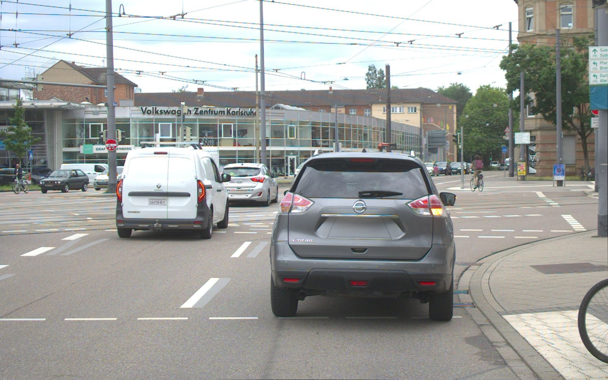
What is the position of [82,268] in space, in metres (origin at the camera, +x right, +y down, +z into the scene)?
(-3.25, 1.21, 16.05)

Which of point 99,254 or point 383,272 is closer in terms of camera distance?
point 383,272

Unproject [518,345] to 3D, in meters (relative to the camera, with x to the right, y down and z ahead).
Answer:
(1.91, 1.39, 9.56)

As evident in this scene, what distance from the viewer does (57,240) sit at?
67.5 feet

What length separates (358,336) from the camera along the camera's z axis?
10.0 m

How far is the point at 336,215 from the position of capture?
9.81 meters

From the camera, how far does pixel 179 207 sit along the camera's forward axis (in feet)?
66.0

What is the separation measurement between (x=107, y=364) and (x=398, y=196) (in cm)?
303

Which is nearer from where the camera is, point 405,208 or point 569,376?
point 569,376

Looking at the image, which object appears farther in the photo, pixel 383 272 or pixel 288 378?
pixel 383 272

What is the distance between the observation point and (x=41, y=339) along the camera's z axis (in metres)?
9.69

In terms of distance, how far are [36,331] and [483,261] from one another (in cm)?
934

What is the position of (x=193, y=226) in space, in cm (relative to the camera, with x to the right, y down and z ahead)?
(-200, 74, 2008)

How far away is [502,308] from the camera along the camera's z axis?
12095 mm

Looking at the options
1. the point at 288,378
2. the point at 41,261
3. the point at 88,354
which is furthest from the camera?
the point at 41,261

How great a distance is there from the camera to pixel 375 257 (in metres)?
9.78

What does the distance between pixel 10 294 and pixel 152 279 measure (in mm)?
2208

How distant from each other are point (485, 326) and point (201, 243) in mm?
9926

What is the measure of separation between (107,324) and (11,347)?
153cm

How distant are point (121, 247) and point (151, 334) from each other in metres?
9.52

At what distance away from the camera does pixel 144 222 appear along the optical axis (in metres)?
20.1

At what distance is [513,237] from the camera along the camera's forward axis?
875 inches

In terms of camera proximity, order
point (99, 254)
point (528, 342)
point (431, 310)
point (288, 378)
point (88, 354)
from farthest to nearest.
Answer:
1. point (99, 254)
2. point (431, 310)
3. point (528, 342)
4. point (88, 354)
5. point (288, 378)
